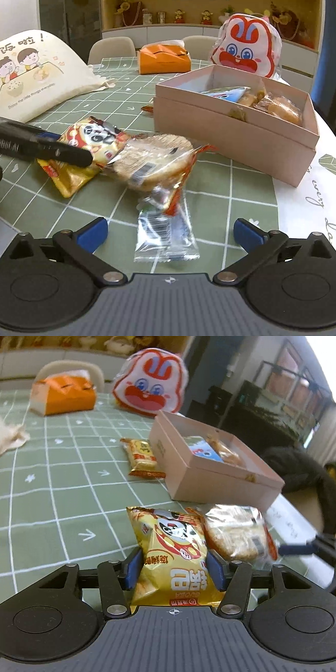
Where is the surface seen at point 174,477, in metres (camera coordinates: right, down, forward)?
(0.009, -0.035, 0.251)

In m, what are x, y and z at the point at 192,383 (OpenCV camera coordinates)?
(0.370, -1.903, 2.601)

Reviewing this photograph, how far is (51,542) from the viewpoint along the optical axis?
14.2 centimetres

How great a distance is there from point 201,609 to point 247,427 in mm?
2289

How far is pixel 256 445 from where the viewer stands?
6.279 feet

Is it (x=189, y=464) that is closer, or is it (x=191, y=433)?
(x=189, y=464)

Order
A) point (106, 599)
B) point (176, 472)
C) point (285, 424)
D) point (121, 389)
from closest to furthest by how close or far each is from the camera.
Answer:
point (106, 599)
point (176, 472)
point (121, 389)
point (285, 424)

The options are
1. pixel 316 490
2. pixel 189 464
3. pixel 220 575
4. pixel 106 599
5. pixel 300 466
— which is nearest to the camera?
pixel 106 599

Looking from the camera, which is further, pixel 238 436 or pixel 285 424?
pixel 238 436

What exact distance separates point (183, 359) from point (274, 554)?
59.50 inches

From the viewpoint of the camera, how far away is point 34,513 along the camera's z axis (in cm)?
15.7

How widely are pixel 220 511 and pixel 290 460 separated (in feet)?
2.09

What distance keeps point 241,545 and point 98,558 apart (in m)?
0.14

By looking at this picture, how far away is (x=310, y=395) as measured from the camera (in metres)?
2.17

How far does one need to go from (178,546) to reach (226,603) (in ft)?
0.26

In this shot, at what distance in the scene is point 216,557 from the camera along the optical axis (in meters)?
0.12

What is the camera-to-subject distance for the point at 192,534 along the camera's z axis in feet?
0.52

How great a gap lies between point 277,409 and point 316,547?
7.486 feet

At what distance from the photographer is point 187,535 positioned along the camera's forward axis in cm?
15.6

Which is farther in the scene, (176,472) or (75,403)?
(75,403)

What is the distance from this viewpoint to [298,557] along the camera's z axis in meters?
0.25

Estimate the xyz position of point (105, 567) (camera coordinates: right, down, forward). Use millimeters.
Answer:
(-33, 32, 93)

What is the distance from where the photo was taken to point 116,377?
0.46 meters
